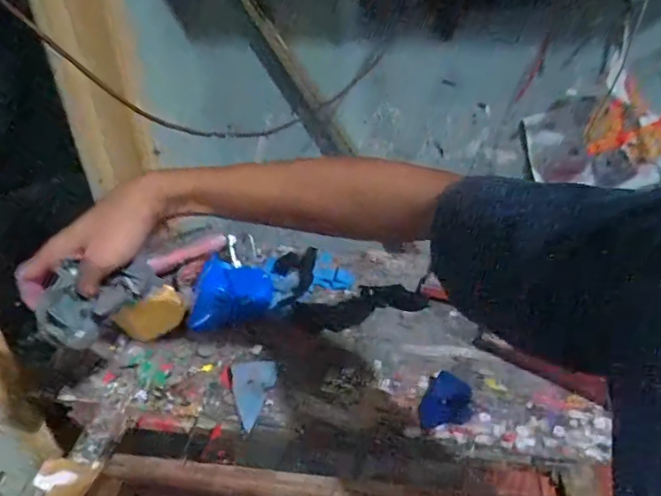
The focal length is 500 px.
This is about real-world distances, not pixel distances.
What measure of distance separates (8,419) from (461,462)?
56.2 cm

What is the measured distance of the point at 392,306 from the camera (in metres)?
0.775

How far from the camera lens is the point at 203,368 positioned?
68.6cm

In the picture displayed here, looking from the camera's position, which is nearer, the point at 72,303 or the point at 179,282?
the point at 72,303

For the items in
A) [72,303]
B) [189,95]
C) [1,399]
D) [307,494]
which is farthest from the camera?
[189,95]

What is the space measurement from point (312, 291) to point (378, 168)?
39.7 centimetres

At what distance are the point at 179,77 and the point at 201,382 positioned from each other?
25.00 inches

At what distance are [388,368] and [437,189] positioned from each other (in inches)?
12.75

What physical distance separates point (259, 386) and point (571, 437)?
1.241 ft

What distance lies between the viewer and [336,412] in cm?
61.5

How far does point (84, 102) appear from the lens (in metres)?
0.813

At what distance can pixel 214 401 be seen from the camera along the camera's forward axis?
0.637 m

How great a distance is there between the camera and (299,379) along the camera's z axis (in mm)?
652

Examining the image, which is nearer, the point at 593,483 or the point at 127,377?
the point at 593,483

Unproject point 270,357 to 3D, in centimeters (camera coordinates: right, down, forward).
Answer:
(-8.3, 15.1, 68.6)

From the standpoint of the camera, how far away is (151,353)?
0.703 m

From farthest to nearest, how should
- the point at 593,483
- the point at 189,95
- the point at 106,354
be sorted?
the point at 189,95, the point at 106,354, the point at 593,483

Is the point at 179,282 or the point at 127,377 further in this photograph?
the point at 179,282

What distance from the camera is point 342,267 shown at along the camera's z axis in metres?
0.844

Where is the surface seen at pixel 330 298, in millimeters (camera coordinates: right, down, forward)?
(1, 81, 801)

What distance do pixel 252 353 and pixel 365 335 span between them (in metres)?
0.165

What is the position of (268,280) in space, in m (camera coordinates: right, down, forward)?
(-0.100, 0.052, 0.796)

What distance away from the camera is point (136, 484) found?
49.7 centimetres
